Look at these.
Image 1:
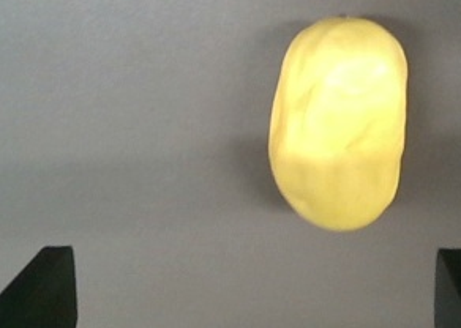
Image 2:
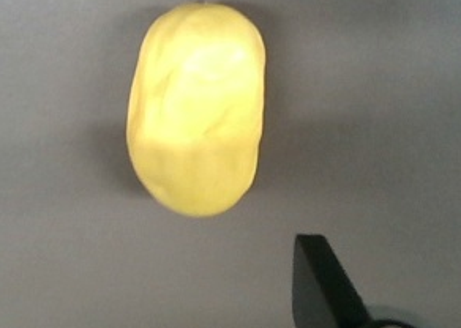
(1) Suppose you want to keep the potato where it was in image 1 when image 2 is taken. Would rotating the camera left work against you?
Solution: no
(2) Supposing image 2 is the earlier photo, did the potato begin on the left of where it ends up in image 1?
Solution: yes
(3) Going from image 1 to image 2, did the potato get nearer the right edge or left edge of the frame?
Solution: left edge
